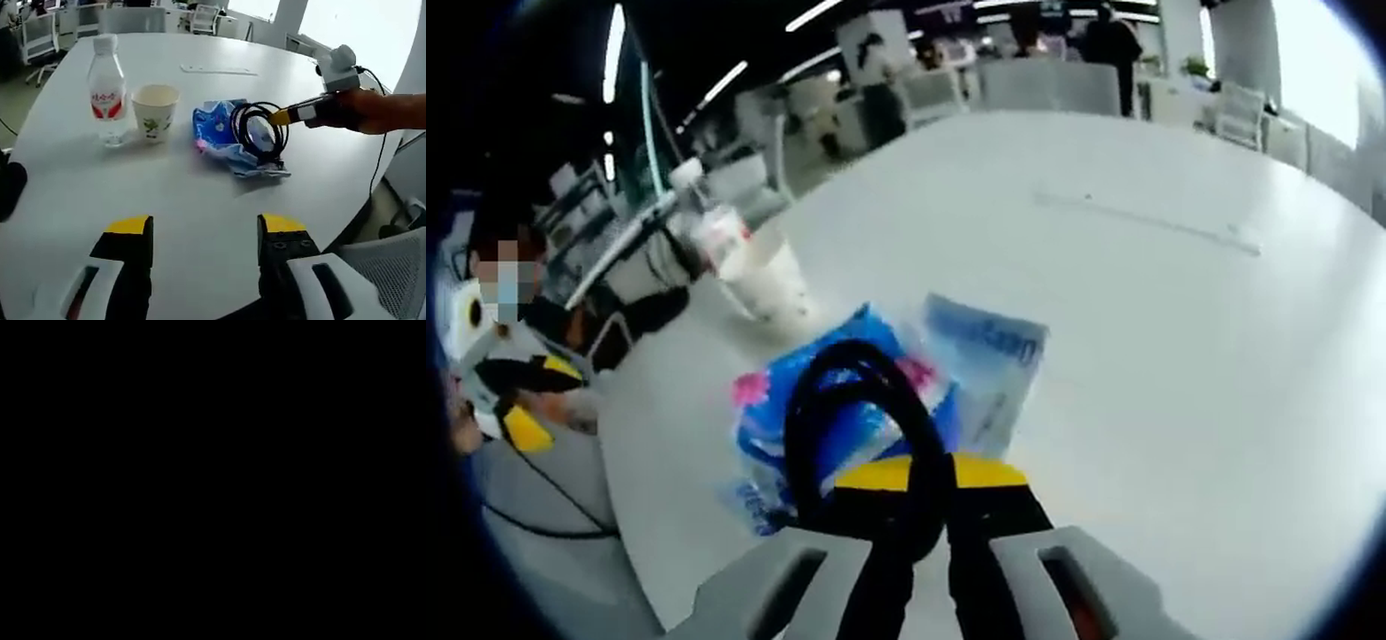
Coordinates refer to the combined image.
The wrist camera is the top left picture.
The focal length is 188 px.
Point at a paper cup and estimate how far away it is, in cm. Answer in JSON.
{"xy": [154, 110], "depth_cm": 25.6}
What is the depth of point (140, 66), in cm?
54.1
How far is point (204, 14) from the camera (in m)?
2.87
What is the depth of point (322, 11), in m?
1.94
